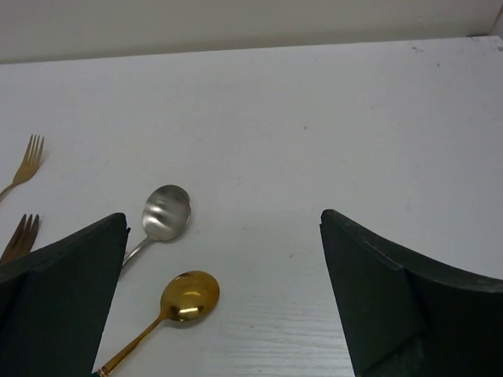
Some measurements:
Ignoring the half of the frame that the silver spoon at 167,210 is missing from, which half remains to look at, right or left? left
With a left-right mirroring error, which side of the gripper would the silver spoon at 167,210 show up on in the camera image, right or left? right
